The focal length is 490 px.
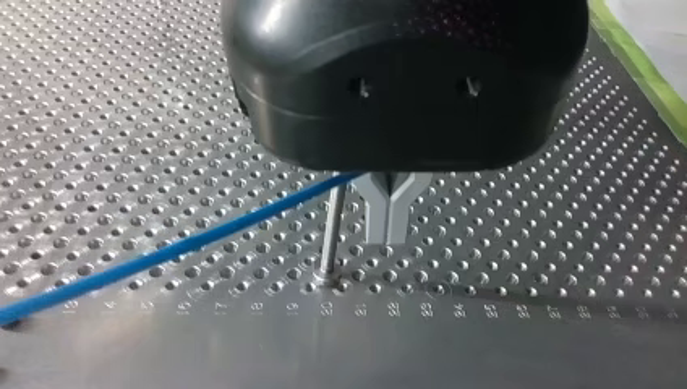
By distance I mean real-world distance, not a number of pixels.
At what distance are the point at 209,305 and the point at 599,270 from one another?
0.832 ft

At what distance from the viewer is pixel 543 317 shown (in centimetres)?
30.0

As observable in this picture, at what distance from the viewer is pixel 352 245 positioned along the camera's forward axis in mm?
323

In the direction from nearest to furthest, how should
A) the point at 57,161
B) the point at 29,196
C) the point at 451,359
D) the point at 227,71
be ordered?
the point at 451,359 < the point at 29,196 < the point at 57,161 < the point at 227,71

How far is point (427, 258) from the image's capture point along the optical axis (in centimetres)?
32.2

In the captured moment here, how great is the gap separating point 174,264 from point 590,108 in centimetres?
40.8

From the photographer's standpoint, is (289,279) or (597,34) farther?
(597,34)

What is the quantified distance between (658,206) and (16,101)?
511 millimetres

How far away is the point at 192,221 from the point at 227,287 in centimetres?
5.9

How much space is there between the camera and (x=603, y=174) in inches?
16.12

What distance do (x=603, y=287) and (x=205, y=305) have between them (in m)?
0.251

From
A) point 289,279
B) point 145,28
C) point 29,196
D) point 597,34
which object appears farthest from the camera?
point 597,34

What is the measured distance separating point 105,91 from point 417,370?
0.335m

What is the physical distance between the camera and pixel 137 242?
0.305 meters

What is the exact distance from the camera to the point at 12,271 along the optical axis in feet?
0.930

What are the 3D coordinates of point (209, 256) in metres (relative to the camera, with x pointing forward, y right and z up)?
(0.304, -0.086, -0.029)

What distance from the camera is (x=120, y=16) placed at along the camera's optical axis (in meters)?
0.503

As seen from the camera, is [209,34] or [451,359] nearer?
[451,359]

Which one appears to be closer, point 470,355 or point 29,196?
point 470,355

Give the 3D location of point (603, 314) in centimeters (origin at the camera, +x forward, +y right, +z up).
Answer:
(30.6, 15.7, -6.5)

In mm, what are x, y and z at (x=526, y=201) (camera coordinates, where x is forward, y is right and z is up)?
(373, 134, 6)

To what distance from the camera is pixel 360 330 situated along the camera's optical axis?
27.9 cm

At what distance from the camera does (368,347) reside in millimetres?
272
